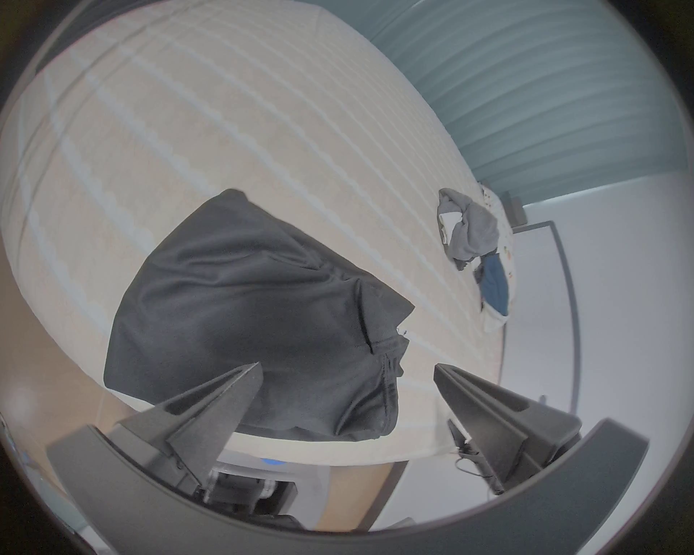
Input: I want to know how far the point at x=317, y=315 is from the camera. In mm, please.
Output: ~190 millimetres.
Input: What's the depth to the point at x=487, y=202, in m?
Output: ~0.950 metres.
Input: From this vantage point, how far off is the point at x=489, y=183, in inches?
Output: ~48.8 inches.
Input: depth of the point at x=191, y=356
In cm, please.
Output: ~11.4 centimetres.
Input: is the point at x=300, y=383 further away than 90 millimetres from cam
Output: Yep.
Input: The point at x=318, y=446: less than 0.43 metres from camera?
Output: Yep.
